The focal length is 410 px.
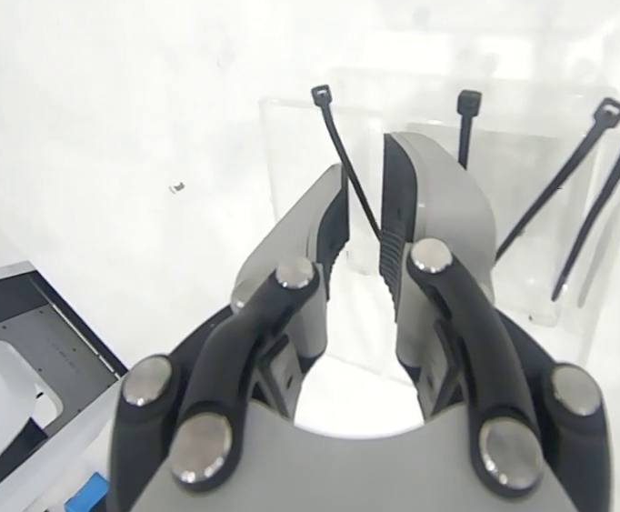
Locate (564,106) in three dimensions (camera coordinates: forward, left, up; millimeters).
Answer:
(104, -75, 43)

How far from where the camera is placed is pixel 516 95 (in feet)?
0.36

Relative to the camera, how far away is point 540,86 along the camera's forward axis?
10.4cm

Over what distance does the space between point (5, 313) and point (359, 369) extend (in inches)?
25.19

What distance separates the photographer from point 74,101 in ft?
0.74

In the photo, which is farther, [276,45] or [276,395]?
[276,45]

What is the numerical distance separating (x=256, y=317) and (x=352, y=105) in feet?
0.30

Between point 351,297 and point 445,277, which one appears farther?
point 351,297

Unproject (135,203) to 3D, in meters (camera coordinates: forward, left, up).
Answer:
(0.249, 0.100, 0.034)

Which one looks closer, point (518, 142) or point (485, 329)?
point (485, 329)

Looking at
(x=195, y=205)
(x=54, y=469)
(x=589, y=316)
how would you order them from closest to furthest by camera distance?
(x=589, y=316)
(x=195, y=205)
(x=54, y=469)

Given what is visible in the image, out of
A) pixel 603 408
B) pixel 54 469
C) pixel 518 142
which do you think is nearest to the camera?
pixel 603 408

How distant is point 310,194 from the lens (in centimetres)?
11.4

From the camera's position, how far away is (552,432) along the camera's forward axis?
0.218ft

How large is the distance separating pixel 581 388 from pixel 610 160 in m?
0.07

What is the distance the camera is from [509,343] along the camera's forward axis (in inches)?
2.92

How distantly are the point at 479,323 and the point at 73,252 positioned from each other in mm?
317

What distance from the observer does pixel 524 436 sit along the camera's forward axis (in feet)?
0.20

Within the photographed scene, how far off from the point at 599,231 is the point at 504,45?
0.07 metres

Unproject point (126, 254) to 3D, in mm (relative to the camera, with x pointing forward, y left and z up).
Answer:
(284, 116, 6)

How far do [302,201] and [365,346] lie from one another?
4.60 inches

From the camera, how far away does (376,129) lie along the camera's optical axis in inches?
5.54

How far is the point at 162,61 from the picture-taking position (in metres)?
0.18
